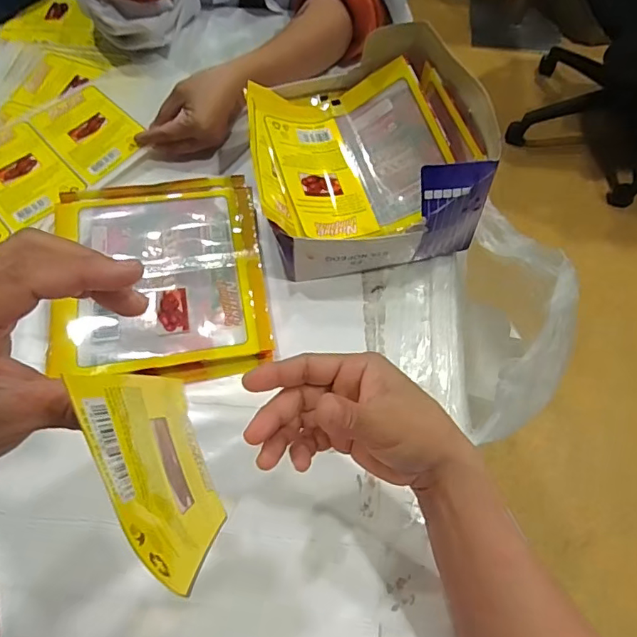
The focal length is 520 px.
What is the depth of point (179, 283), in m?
0.453
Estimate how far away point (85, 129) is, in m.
0.559
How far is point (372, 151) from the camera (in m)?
0.442
